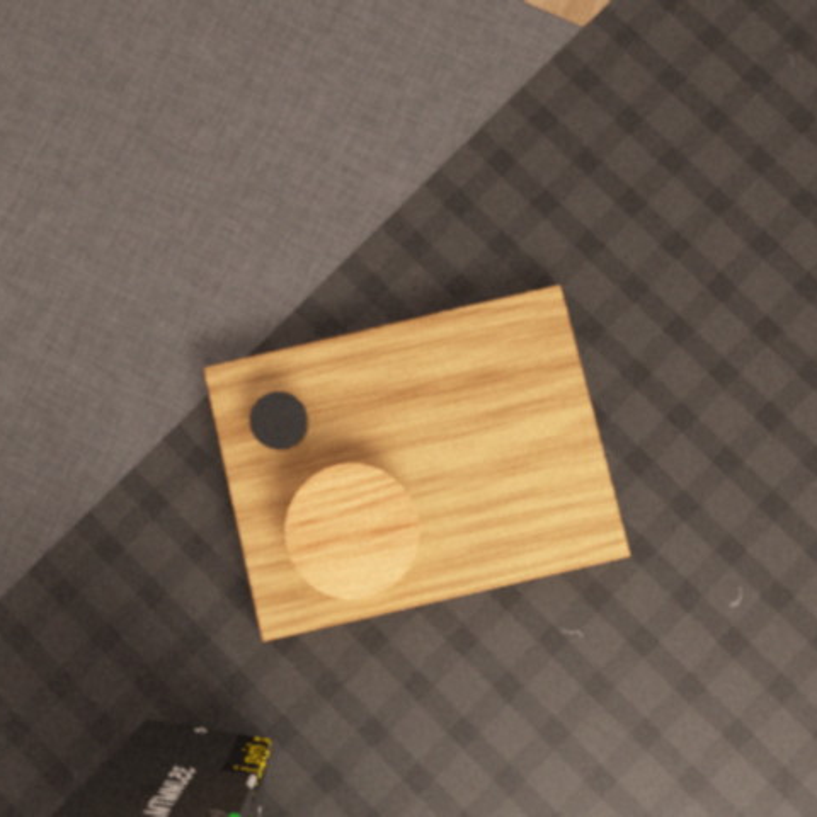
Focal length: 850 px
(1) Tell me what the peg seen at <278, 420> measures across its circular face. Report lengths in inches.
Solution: 0.8 inches
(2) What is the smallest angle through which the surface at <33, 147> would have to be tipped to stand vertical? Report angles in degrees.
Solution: 90°
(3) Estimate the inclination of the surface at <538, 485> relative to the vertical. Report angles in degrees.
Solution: 90°
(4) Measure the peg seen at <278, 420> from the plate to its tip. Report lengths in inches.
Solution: 0.3 inches
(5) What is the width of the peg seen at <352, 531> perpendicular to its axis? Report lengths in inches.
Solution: 1.7 inches
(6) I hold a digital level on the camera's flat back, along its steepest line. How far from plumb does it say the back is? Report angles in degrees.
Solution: 84°
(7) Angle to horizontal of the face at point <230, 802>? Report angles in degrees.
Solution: 90°
